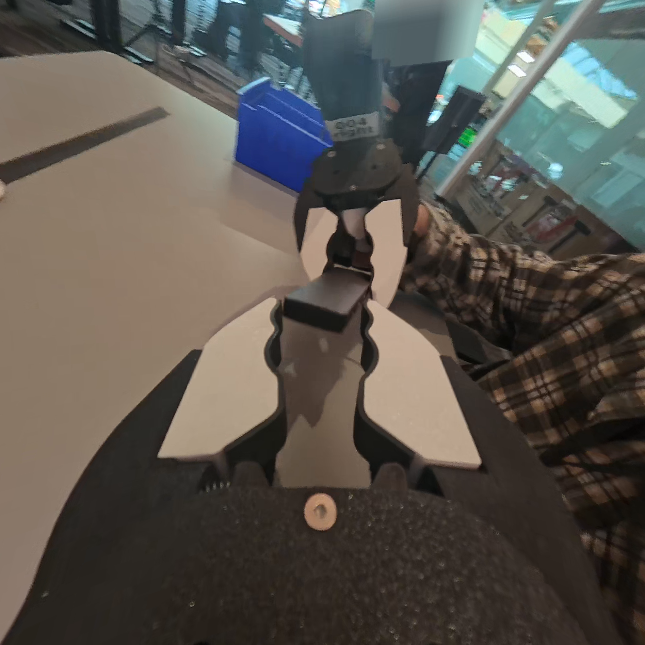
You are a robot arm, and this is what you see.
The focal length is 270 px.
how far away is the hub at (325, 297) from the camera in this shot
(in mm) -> approx. 142 mm
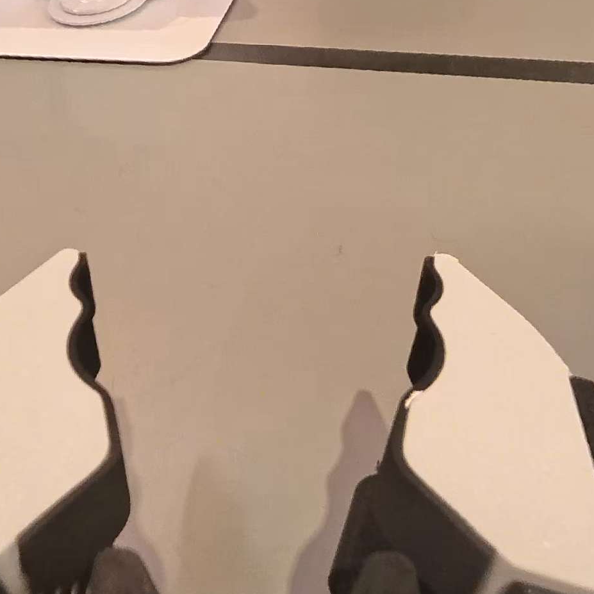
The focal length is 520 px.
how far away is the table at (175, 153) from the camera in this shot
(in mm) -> approx. 304 mm
